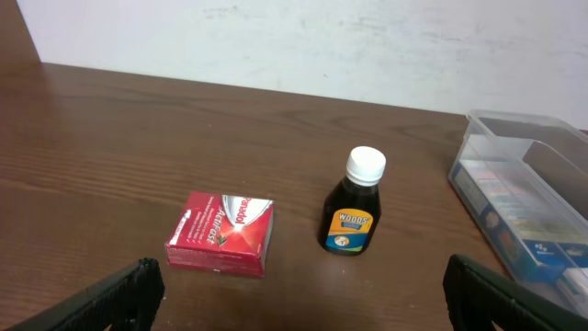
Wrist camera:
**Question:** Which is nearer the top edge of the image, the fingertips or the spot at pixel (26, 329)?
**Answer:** The fingertips are nearer the top of the image than the spot at pixel (26, 329).

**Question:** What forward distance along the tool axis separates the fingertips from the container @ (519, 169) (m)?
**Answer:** Roughly 0.189 meters ahead of the tips.

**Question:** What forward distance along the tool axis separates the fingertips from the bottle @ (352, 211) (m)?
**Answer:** Roughly 0.147 meters ahead of the tips.

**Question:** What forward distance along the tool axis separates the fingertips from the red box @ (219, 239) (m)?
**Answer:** Roughly 0.135 meters ahead of the tips.

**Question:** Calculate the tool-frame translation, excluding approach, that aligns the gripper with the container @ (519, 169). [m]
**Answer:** It's 0.220 meters to the right and 0.058 meters down in the gripper's frame.

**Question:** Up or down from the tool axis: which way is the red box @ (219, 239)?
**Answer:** To aim directly at the red box @ (219, 239), the end effector must shift, in its own frame, down.

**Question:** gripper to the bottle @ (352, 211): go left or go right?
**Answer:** Right, as far as I can tell.

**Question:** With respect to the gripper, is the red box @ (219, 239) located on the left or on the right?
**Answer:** Left for the red box @ (219, 239).

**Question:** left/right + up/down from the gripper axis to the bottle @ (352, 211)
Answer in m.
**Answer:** The alignment correction needed for the bottle @ (352, 211) in the end effector's frame is 0.050 meters to the right and 0.078 meters down.

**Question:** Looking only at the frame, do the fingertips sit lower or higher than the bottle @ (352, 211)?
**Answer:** In the frame, the fingertips appear lower than the bottle @ (352, 211).

